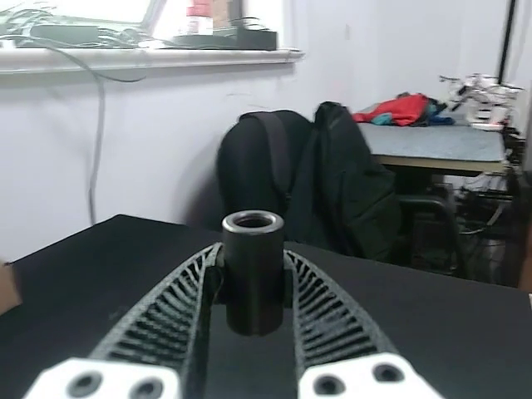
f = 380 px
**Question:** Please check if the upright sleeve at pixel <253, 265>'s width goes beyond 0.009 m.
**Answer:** Yes

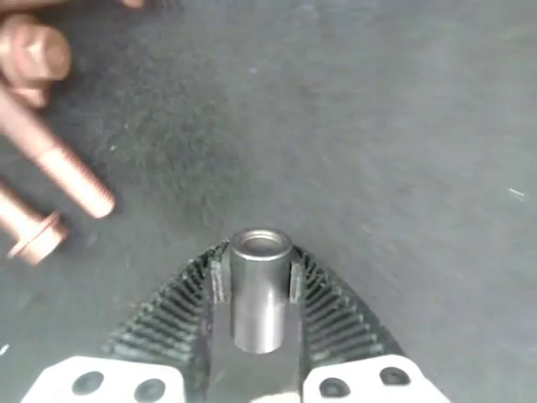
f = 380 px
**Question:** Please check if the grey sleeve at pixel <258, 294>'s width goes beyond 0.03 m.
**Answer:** No

